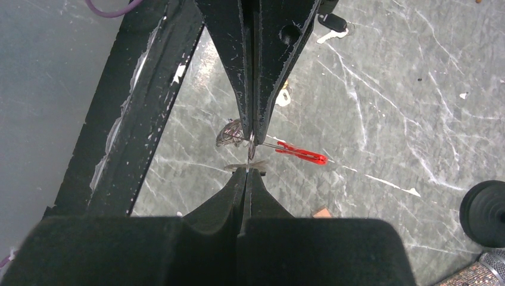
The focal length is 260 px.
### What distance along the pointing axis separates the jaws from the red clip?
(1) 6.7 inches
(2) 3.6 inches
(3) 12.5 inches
1

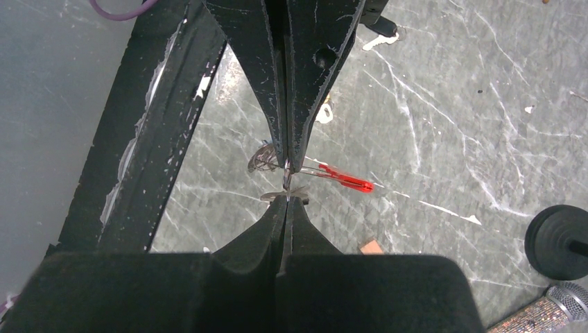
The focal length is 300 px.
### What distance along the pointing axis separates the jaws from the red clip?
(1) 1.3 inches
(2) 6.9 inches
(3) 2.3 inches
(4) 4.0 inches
2

